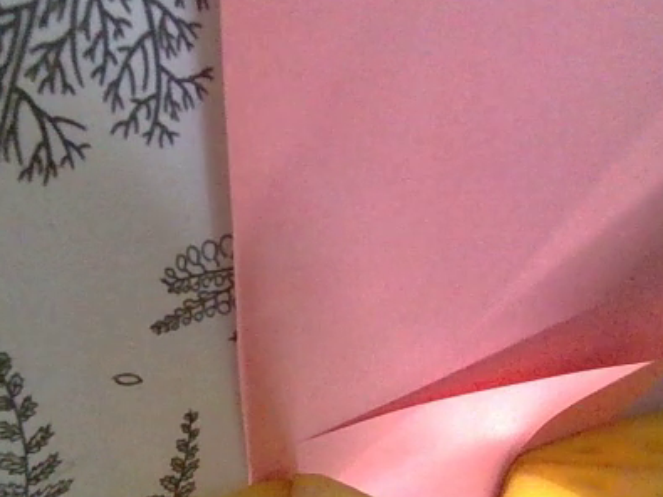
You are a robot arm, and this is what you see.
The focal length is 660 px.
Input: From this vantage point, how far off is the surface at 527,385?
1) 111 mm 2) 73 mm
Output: 1)
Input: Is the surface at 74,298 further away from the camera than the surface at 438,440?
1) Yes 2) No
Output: 2)
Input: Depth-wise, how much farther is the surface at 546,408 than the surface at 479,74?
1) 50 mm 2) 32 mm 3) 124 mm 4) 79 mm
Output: 2)
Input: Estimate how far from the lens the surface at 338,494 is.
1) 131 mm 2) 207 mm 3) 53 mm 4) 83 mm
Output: 4)
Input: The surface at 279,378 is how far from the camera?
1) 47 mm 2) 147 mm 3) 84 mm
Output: 3)
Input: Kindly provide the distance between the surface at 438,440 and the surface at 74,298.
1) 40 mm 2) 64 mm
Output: 2)
